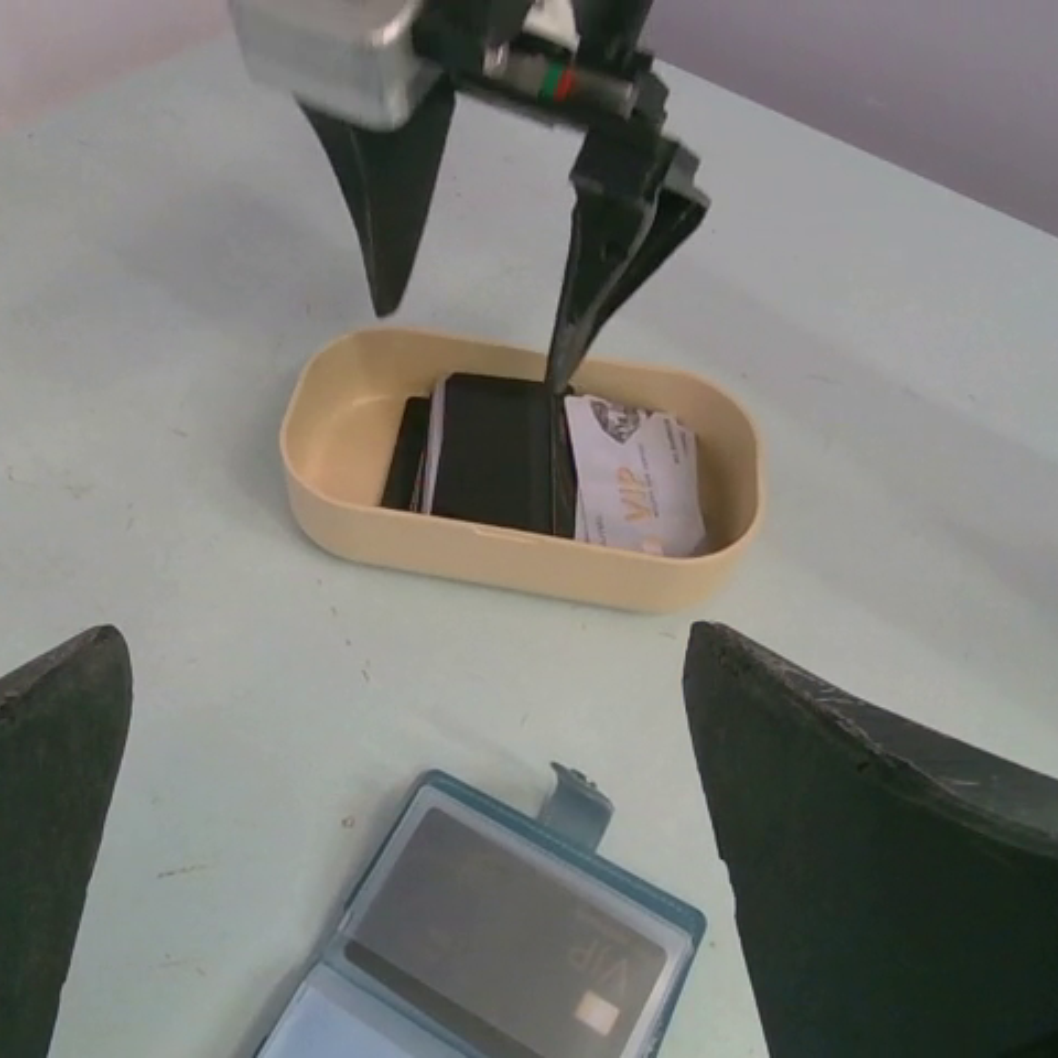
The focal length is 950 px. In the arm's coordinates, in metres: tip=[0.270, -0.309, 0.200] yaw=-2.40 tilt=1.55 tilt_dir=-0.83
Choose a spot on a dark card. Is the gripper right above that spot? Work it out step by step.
Dark card: pixel (486, 942)
Spot straight below the gripper: (393, 954)
Gap right in the image ≈ 0.028 m
Gap up in the image ≈ 0.003 m
Image right, in the arm's axes = (cos(yaw), sin(yaw)) = (cos(-2.40), sin(-2.40)) = (-0.737, -0.675)
Image up, in the arm's axes = (-sin(yaw), cos(yaw)) = (0.675, -0.737)
Move = gap right × image right + gap up × image up = 0.028 × (-0.737, -0.675) + 0.003 × (0.675, -0.737) = (-0.019, -0.021) m
New position = tip + move = (0.270, -0.309) + (-0.019, -0.021) = (0.251, -0.330) m
Distance to move = √((-0.019)² + (-0.021)²) = 0.028 m
Lined up (within 0.02 m)? 0.028 ≥ 0.02, so no
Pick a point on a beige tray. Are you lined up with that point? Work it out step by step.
Beige tray: pixel (382, 364)
Spot straight below the gripper: (393, 954)
Gap right in the image ≈ -0.007 m
Gap up in the image ≈ 0.242 m
Image right, in the arm's axes = (cos(yaw), sin(yaw)) = (cos(-2.40), sin(-2.40)) = (-0.737, -0.675)
Image up, in the arm's axes = (-sin(yaw), cos(yaw)) = (0.675, -0.737)
Move = gap right × image right + gap up × image up = -0.007 × (-0.737, -0.675) + 0.242 × (0.675, -0.737) = (0.169, -0.174) m
New position = tip + move = (0.270, -0.309) + (0.169, -0.174) = (0.439, -0.483) m
Distance to move = √(0.169² + (-0.174)²) = 0.243 m
Lined up (within 0.02 m)? 0.243 ≥ 0.02, so no
